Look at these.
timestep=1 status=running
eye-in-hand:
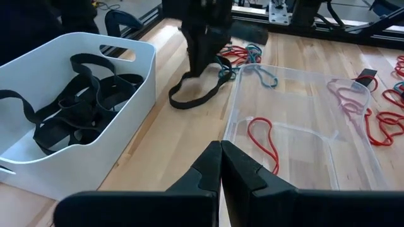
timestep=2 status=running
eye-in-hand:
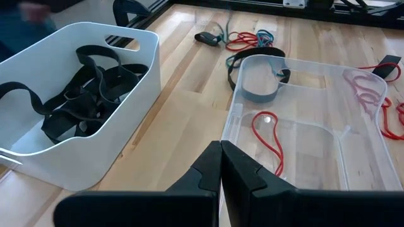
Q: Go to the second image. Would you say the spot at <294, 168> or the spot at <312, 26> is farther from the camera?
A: The spot at <312, 26>, I'd say.
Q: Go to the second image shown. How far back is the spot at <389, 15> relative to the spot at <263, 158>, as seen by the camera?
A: The spot at <389, 15> is 0.214 metres farther back.
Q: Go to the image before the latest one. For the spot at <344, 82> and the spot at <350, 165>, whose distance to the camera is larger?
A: the spot at <344, 82>
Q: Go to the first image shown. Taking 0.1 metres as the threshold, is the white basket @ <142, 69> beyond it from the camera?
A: Yep
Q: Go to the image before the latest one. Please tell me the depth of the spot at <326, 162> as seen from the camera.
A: About 0.242 metres from the camera.
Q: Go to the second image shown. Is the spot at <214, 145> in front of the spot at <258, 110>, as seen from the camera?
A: Yep
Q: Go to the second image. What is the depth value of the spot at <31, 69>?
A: I'd estimate 0.240 metres.
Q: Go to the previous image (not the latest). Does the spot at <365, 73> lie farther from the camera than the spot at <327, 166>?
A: Yep
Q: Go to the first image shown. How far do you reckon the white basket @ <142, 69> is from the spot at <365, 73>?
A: 0.380 metres
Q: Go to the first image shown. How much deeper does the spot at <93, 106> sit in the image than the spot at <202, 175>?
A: 0.191 metres farther.
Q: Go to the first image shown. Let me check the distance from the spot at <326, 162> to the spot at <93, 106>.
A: Somewhere around 0.294 metres.
